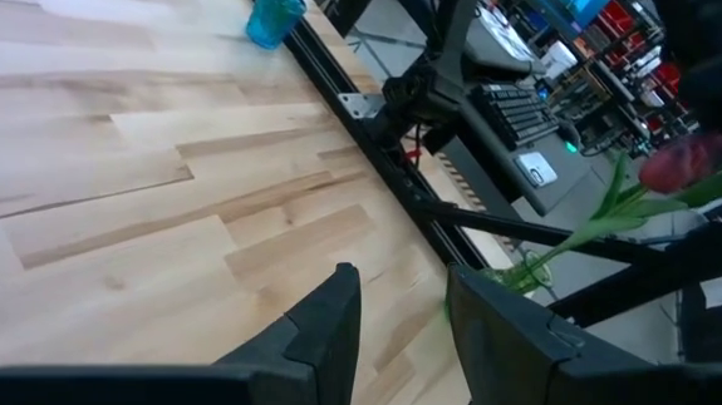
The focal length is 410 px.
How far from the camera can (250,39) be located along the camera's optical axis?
618mm

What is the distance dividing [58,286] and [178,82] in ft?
0.896

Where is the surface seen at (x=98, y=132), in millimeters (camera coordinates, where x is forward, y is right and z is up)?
(377, -241, 64)

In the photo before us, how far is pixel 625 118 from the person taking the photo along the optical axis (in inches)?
136.61

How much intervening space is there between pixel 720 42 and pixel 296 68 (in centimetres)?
52.0

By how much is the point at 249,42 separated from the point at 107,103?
0.267 meters

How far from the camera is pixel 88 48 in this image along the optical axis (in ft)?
1.388

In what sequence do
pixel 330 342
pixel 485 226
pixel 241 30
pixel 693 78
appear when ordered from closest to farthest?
pixel 330 342 < pixel 693 78 < pixel 485 226 < pixel 241 30

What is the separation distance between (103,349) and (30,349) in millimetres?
40

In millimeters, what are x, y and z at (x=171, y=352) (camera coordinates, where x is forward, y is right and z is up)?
(308, -144, -114)

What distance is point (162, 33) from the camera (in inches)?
19.95

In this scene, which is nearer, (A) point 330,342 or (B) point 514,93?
(A) point 330,342

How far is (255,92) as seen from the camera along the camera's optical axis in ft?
1.815

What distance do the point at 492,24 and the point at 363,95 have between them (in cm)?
61.6

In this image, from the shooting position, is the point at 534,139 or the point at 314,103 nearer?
the point at 314,103

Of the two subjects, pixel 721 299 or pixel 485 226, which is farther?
pixel 721 299

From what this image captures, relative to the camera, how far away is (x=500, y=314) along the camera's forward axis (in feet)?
0.242

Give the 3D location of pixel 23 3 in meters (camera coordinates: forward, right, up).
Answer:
(0.407, -0.331, 0.196)

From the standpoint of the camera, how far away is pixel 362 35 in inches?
125.13

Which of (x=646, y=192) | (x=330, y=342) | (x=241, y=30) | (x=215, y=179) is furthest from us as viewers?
(x=241, y=30)

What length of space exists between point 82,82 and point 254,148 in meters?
0.177

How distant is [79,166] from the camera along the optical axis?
0.348 m

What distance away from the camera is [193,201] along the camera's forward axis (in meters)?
0.397
